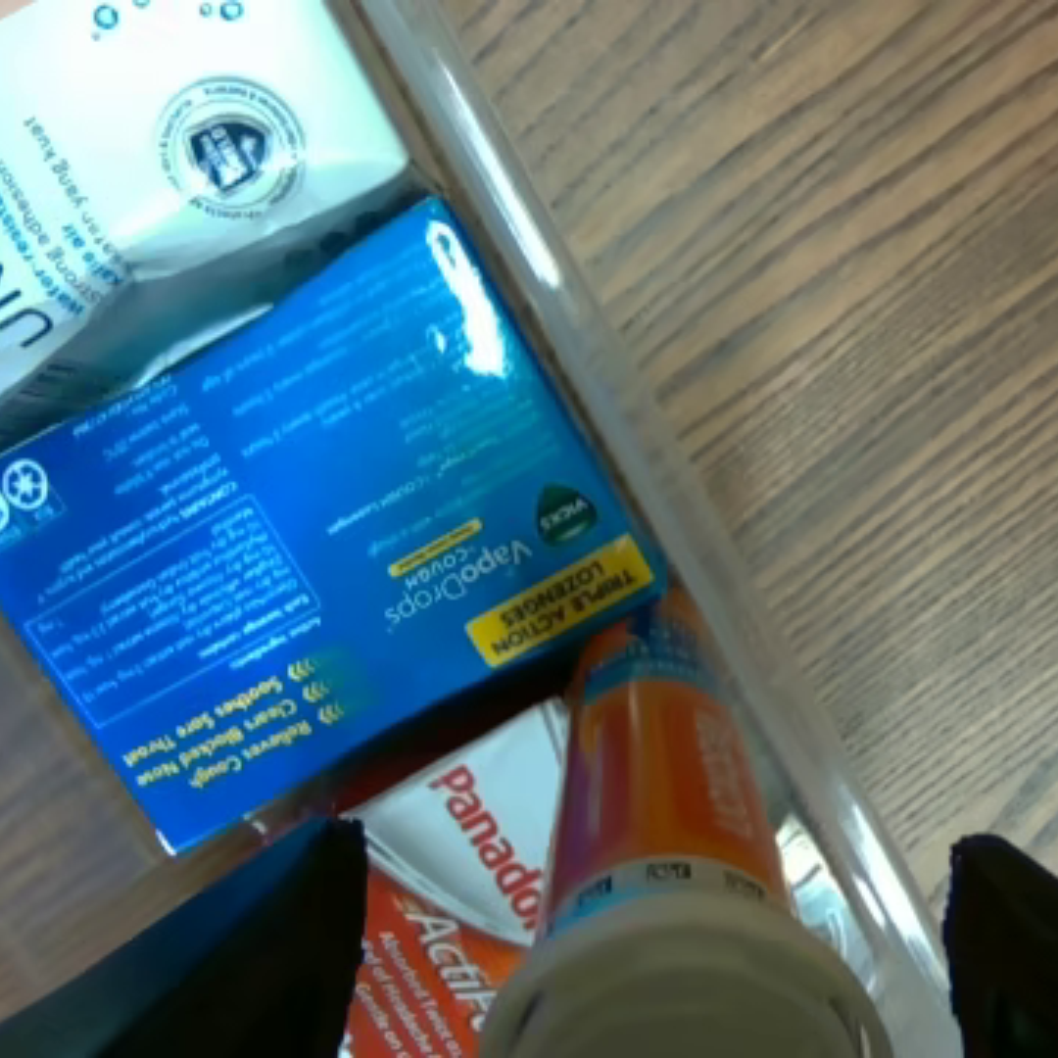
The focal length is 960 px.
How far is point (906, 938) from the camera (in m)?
0.233
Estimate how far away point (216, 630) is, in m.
0.176
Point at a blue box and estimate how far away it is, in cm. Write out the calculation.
Pixel: (312, 530)
Edge pixels: (58, 683), (551, 391)
Span in pixels = √((551 - 58)² + (683 - 391)²) = 573 px
Actual span ≈ 11.0 cm
Depth = focal length × actual span / span in pixels = 960 × 11.0 / 573 = 18.4 cm
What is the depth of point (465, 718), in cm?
18.7
